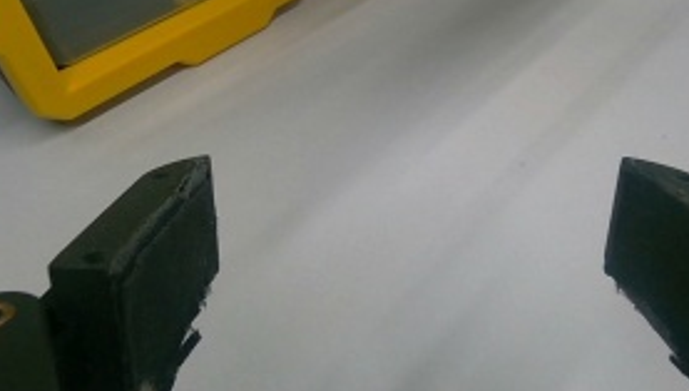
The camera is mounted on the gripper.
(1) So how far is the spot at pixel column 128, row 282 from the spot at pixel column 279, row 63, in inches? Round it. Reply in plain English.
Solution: From the spot at pixel column 128, row 282 to the spot at pixel column 279, row 63 it is 9 in.
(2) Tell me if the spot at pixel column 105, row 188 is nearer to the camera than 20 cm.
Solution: Nope
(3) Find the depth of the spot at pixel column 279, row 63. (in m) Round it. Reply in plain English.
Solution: From the lens, the spot at pixel column 279, row 63 is about 0.29 m away.
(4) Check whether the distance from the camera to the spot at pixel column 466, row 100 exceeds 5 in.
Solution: Yep
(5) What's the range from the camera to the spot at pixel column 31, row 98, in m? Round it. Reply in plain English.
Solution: From where the picture was taken, the spot at pixel column 31, row 98 is about 0.24 m away.
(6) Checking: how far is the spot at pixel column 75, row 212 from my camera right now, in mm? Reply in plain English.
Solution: Along the camera's viewing axis, the spot at pixel column 75, row 212 is 236 mm out.
